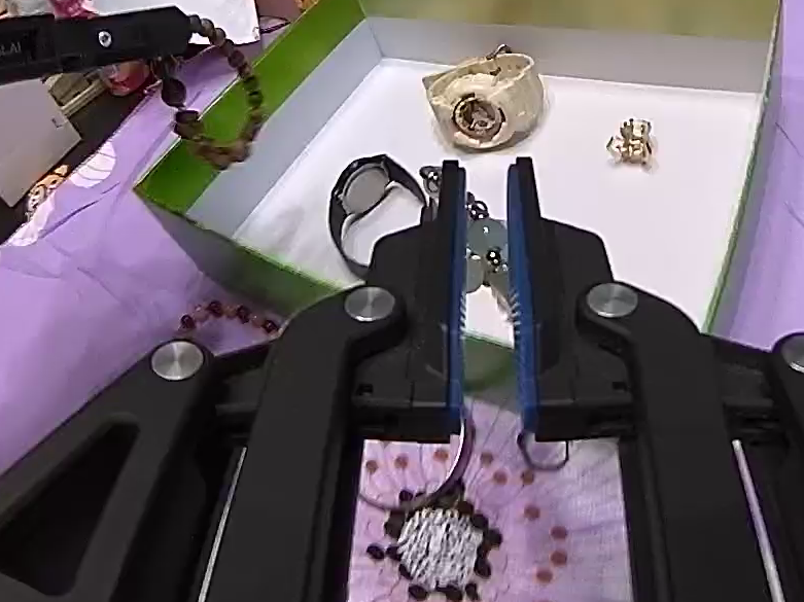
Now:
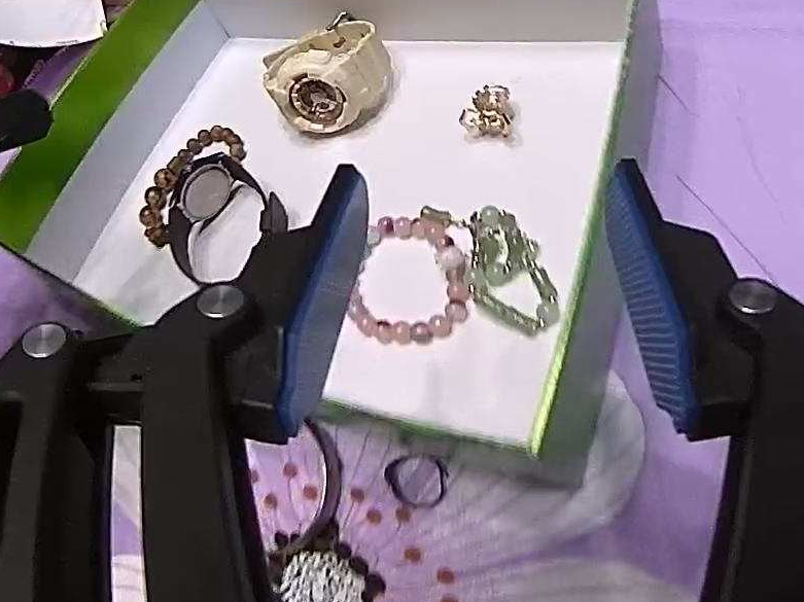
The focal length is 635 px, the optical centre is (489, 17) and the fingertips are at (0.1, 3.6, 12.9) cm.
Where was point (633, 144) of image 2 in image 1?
[761, 182]
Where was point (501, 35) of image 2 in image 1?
[642, 77]
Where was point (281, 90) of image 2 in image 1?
[447, 105]
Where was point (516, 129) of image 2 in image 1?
[654, 158]
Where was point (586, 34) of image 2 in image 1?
[719, 84]
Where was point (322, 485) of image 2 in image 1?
[456, 448]
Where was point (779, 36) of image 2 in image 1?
out of view
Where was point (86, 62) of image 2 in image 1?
[260, 60]
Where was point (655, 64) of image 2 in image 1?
[775, 114]
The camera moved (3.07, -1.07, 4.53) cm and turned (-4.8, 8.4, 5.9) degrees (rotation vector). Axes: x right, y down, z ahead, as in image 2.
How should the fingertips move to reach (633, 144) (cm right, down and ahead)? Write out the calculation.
In image 1: (761, 182)
Lens distortion: too large to triangulate
Depth by eye ≈ 20.6 cm
Right of the camera ≈ 4.8 cm
Down from the camera ≈ 4.2 cm
Offset = (right, down, depth) - fingertips = (4.8, 4.2, 20.6) - (0.1, 3.6, 12.9) = (4.7, 0.6, 7.7) cm
Between the fingers? no
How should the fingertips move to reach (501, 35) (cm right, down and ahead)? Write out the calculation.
In image 1: (642, 77)
Lens distortion: too large to triangulate
Depth by eye ≈ 31.8 cm
Right of the camera = (x - centre x) * depth / focal length = (501 - 489) * 31.8 / 635 = 0.6 cm
Down from the camera = (y - centre y) * depth / focal length = (35 - 17) * 31.8 / 635 = 0.9 cm
Offset = (right, down, depth) - fingertips = (0.6, 0.9, 31.8) - (0.1, 3.6, 12.9) = (0.5, -2.7, 18.9) cm
Between the fingers? no
